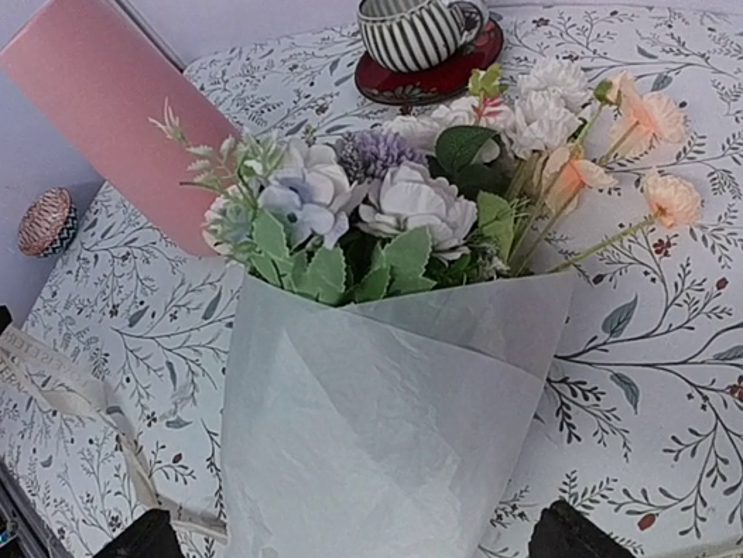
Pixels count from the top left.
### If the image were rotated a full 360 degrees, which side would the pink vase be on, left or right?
Left.

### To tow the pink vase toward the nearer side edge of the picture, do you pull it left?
Yes.

